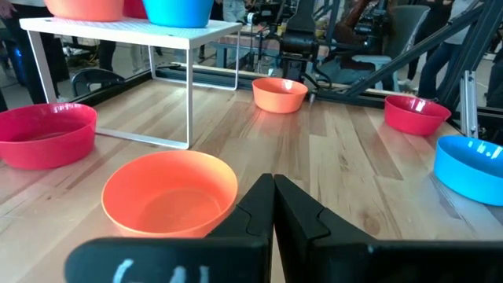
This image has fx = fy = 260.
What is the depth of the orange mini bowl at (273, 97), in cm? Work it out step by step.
True size ≈ 10.8 cm
Edges: (254, 95), (305, 95)
Size in pixels = 305 − 254 = 51 px
Depth = focal length × true size ÷ size in pixels = 260 × 10.8 ÷ 51 = 55.1 cm
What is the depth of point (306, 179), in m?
0.345
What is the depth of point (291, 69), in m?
0.629
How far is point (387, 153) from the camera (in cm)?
42.8
